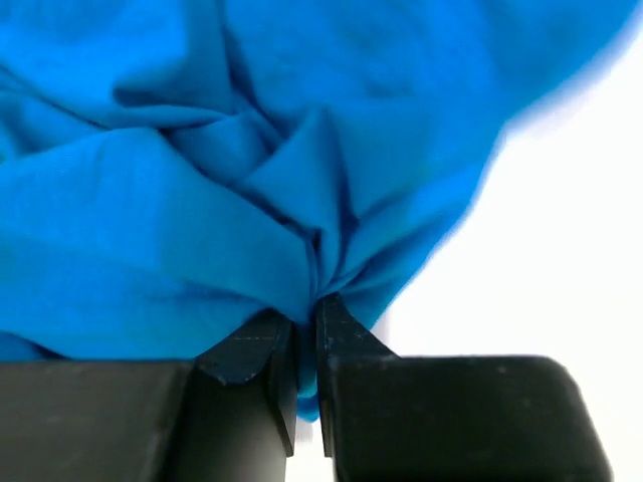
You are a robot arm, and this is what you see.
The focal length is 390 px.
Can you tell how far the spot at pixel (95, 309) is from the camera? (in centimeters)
13 cm

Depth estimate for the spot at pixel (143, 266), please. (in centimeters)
12 cm

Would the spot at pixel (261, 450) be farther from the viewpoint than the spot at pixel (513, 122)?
No

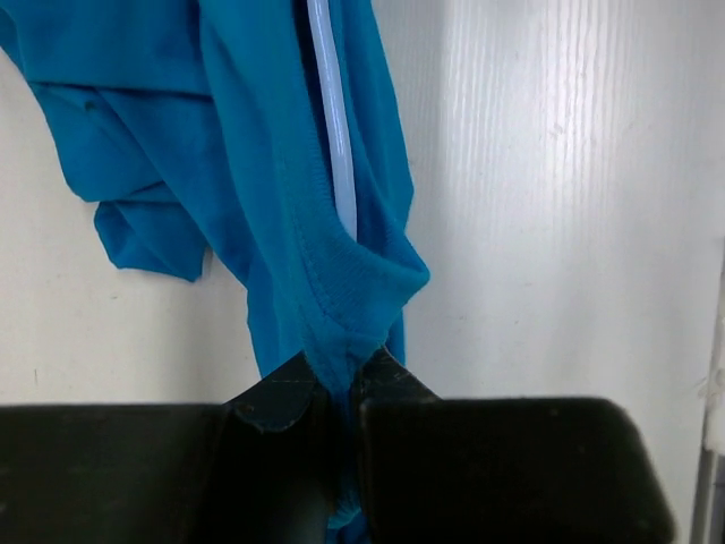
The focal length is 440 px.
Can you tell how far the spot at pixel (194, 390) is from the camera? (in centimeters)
29 cm

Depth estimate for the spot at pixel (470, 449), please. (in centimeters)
3 cm

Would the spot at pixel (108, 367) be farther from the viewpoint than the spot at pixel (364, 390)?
Yes

